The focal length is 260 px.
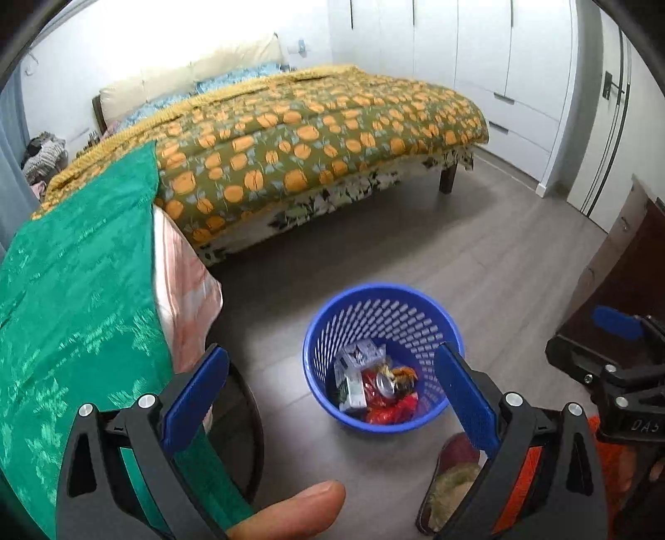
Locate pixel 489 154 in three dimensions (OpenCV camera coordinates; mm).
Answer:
(1053, -829, 1325)

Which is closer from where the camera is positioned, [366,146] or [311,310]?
[366,146]

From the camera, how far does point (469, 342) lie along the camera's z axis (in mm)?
622

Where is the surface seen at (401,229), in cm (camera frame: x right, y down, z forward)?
(25.7, -18.2, 91.5)

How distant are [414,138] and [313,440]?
81.5 centimetres

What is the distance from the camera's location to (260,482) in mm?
430

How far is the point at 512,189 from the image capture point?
1145 millimetres

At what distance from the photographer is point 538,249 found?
0.839 meters

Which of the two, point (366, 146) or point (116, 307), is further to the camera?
point (366, 146)

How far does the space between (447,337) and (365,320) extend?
0.171 m

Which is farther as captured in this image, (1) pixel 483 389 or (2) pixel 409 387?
(2) pixel 409 387

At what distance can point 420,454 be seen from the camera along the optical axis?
1.506 ft

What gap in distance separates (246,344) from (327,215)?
1.889ft

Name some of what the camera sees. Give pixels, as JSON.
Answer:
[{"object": "green brocade cloth", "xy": [75, 299]}]

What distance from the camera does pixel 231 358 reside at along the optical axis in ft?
2.049

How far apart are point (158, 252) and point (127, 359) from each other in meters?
0.121

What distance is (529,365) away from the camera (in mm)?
548

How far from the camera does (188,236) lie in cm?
45.8
